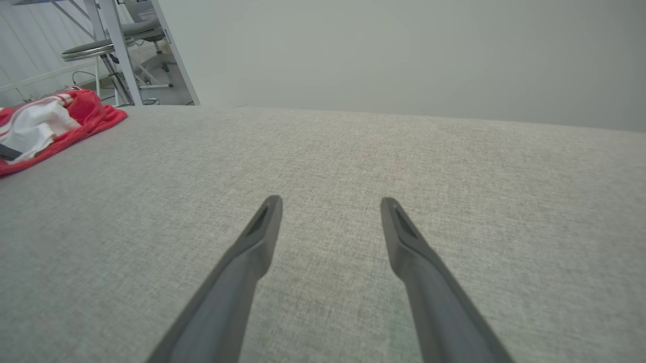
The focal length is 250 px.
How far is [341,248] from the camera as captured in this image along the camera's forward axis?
13.0 cm

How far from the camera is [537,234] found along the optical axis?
0.12 metres

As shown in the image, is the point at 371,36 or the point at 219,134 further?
the point at 371,36

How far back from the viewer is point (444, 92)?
44.0 centimetres

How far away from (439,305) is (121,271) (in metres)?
0.16

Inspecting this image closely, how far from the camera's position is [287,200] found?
0.542 feet

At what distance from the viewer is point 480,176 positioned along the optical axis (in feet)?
0.55

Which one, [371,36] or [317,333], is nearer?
[317,333]

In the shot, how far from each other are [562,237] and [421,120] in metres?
0.16

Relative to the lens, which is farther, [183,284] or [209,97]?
[209,97]

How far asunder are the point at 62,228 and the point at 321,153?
202 millimetres

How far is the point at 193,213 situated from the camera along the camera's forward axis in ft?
0.54

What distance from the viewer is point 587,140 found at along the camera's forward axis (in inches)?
7.60

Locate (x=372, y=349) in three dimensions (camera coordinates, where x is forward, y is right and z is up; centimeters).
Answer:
(9.3, 1.9, -6.4)

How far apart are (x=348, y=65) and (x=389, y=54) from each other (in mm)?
82

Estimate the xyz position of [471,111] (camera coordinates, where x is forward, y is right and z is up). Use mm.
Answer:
(438, 267, 125)

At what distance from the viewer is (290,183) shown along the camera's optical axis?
18.0cm
